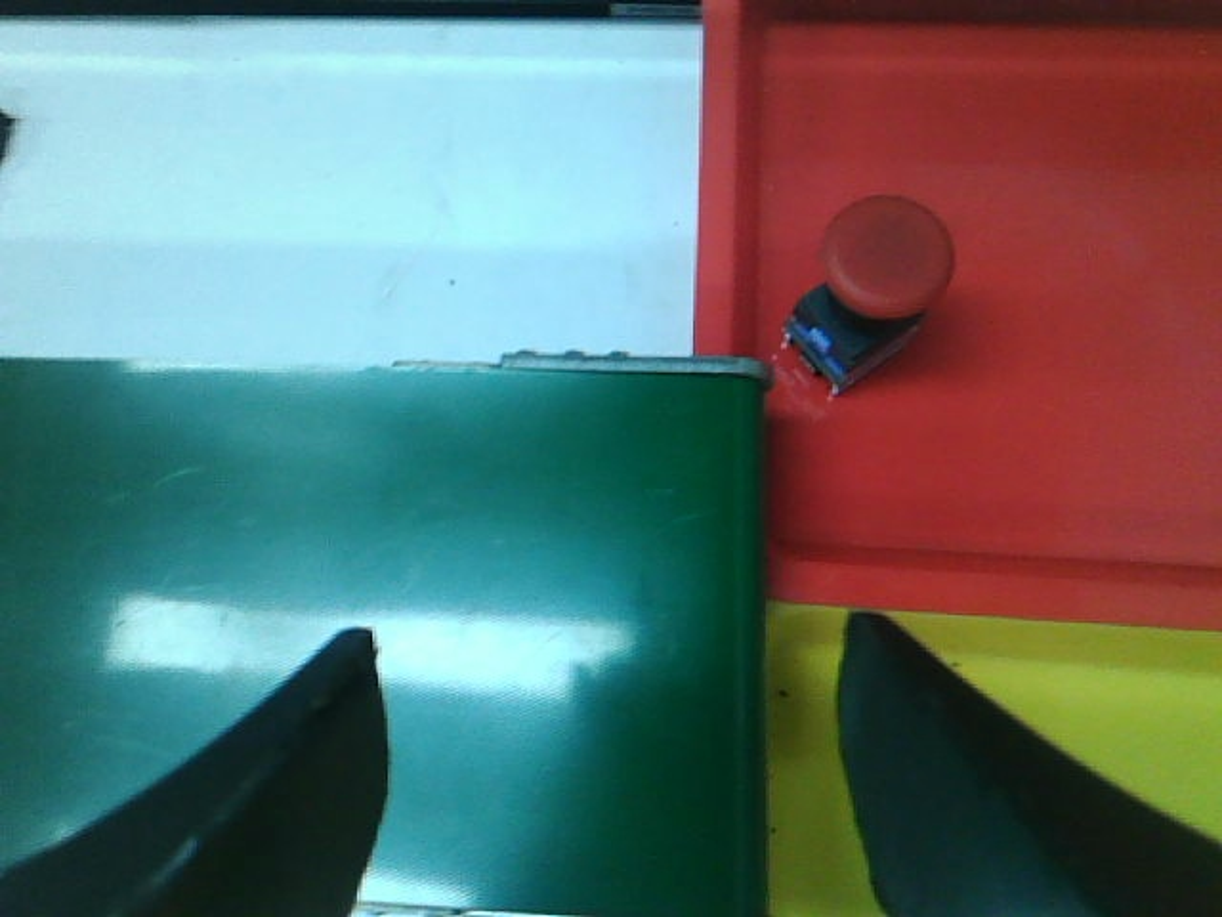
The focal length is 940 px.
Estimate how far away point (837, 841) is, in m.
0.304
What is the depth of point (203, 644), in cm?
26.5
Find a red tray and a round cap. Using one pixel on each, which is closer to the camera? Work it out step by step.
Red tray: pixel (1024, 467), depth: about 32.8 cm
Round cap: pixel (888, 253), depth: about 27.5 cm
Compare the depths: 27.5 < 32.8
Answer: round cap
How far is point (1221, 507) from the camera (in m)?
0.319
